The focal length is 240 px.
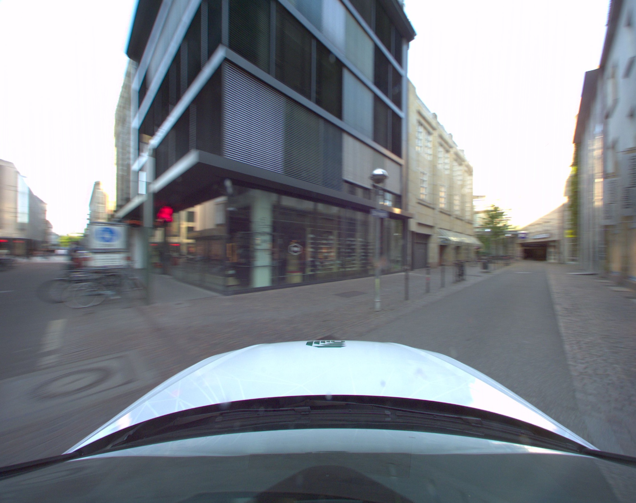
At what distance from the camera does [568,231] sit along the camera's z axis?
26.7 m

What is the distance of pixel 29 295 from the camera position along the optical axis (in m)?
8.52

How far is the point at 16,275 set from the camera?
15.3m

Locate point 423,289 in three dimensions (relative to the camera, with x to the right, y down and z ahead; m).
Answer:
(3.99, 1.53, 9.41)

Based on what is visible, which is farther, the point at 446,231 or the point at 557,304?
the point at 446,231

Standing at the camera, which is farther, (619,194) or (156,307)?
(619,194)

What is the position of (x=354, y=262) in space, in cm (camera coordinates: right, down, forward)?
(213, 79, 1572)

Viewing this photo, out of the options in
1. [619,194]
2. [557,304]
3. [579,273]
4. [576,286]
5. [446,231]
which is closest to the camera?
[557,304]

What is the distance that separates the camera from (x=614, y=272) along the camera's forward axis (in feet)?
42.2

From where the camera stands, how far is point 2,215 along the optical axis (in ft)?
141

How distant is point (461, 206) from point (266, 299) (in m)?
29.7

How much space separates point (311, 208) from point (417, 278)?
22.2 ft

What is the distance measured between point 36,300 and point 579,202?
3866 cm

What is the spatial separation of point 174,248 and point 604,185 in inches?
834

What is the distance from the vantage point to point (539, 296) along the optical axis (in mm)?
7827

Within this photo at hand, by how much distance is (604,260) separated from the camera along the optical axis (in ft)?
45.6

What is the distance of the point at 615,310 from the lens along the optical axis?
19.5 ft

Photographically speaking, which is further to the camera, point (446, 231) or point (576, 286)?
point (446, 231)

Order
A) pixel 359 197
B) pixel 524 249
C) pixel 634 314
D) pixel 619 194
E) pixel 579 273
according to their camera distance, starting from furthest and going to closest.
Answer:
1. pixel 524 249
2. pixel 579 273
3. pixel 359 197
4. pixel 619 194
5. pixel 634 314

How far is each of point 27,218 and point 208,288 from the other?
76104mm

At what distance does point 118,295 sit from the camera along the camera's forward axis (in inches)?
269

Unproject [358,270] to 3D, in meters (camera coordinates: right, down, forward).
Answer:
(2.38, 1.29, 15.54)

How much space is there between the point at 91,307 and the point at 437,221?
2342cm
